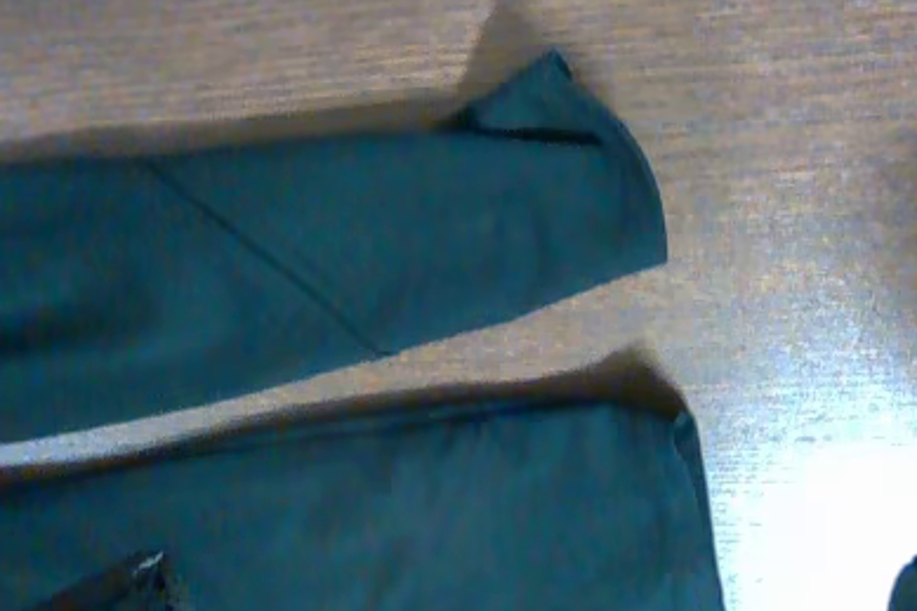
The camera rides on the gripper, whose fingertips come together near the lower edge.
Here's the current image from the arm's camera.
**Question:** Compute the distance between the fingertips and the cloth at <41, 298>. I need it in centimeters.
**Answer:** 22.7 cm

